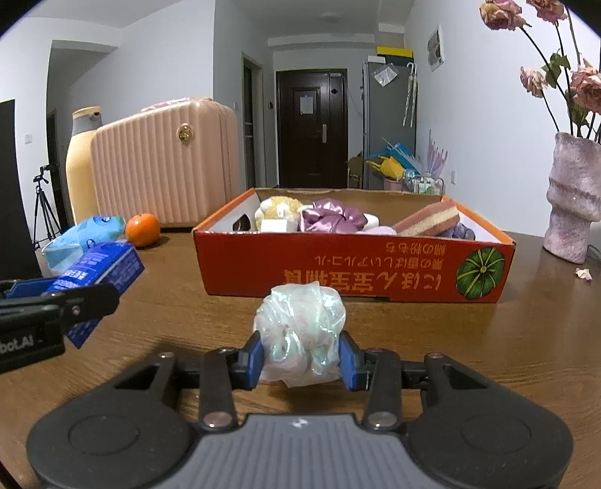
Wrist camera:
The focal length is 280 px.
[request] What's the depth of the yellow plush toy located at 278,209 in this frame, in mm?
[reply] 333 millimetres
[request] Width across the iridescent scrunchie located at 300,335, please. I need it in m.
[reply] 0.038 metres
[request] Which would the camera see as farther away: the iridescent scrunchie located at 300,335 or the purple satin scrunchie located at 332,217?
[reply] the purple satin scrunchie
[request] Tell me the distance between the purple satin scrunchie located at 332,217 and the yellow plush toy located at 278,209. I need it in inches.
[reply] 2.7 inches
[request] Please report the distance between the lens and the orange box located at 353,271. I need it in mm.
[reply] 254 millimetres
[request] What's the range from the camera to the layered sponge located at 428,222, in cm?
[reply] 28.3 centimetres
